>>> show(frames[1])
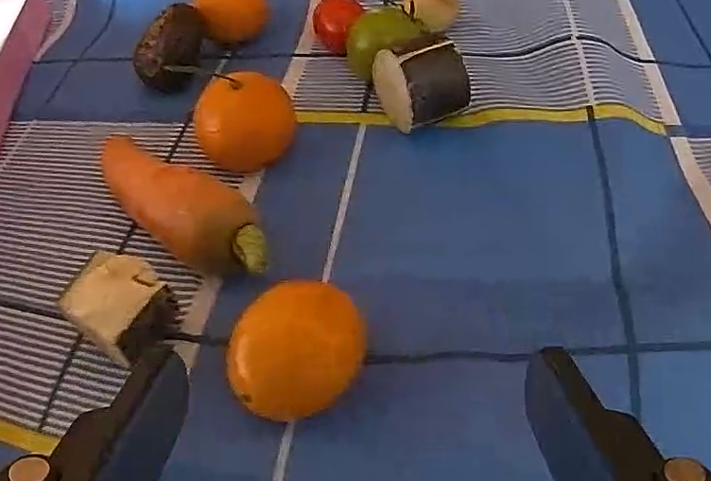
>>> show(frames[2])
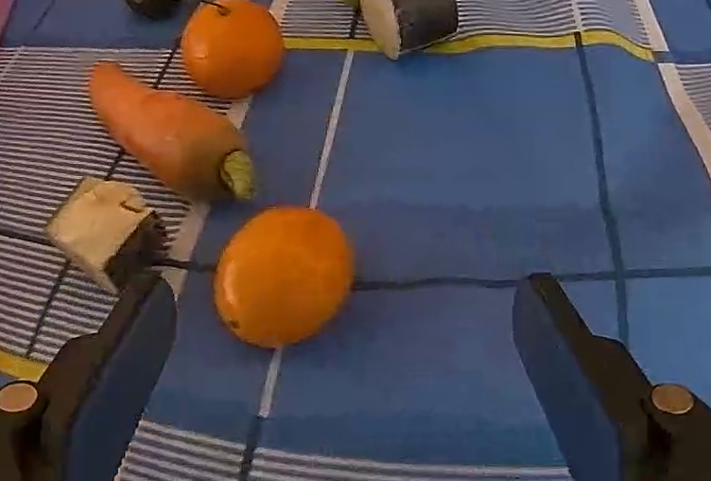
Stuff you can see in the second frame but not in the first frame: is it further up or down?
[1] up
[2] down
2
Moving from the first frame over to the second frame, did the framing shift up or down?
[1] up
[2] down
2
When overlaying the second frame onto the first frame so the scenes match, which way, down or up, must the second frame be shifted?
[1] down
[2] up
1
